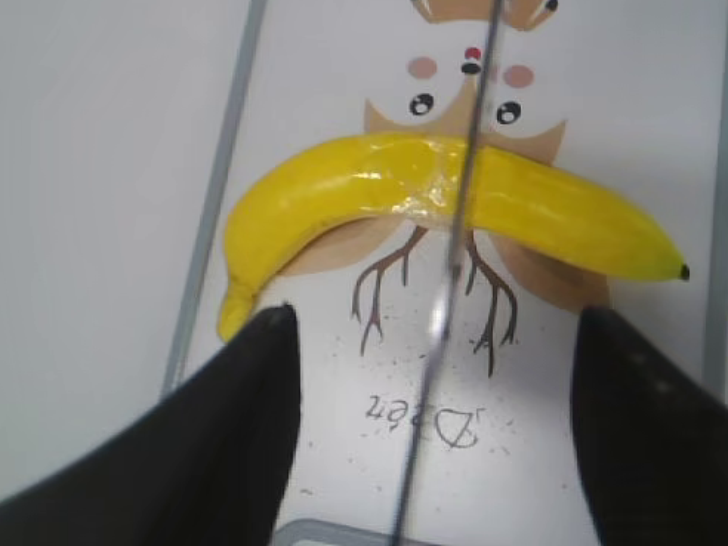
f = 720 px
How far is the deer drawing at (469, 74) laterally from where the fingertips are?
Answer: right: 1.9 cm
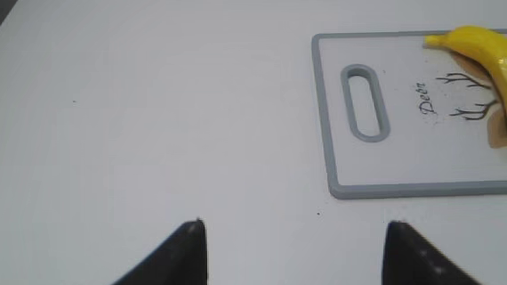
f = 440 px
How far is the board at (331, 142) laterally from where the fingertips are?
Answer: right: 3.9 cm
